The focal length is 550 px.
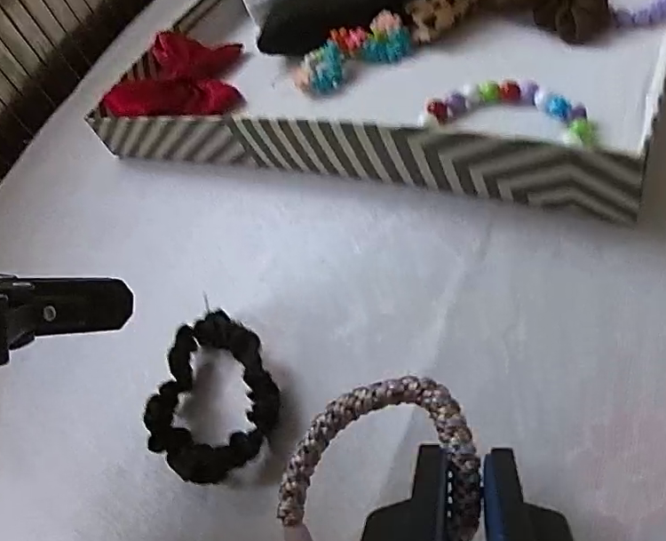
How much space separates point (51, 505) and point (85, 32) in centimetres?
55.7

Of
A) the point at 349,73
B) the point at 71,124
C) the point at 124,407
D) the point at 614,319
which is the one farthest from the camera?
the point at 71,124

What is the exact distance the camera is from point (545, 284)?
178 millimetres

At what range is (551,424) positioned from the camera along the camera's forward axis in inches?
5.96

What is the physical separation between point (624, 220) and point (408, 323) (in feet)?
0.286

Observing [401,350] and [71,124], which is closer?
[401,350]

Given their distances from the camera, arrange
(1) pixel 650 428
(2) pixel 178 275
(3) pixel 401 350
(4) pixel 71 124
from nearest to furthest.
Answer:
1. (1) pixel 650 428
2. (3) pixel 401 350
3. (2) pixel 178 275
4. (4) pixel 71 124

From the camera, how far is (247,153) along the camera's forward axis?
0.868ft

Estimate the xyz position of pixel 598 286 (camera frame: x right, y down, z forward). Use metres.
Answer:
(0.090, 0.004, 0.169)

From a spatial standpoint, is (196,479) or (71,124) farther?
(71,124)

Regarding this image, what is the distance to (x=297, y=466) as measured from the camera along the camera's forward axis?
5.58 inches

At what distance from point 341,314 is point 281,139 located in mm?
86

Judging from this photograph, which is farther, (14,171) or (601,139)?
(14,171)

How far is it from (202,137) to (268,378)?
0.141m

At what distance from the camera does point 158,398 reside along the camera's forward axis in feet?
0.673

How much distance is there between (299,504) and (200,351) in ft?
0.335

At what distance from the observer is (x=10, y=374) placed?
0.279 metres

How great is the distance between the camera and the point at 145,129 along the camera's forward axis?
0.294 meters

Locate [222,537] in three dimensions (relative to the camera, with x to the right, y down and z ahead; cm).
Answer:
(-4.3, 9.2, 17.5)

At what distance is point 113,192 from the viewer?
327 mm

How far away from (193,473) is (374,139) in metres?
0.138

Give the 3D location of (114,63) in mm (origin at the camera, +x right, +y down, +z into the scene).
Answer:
(-217, -197, 468)

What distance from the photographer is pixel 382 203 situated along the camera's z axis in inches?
8.95
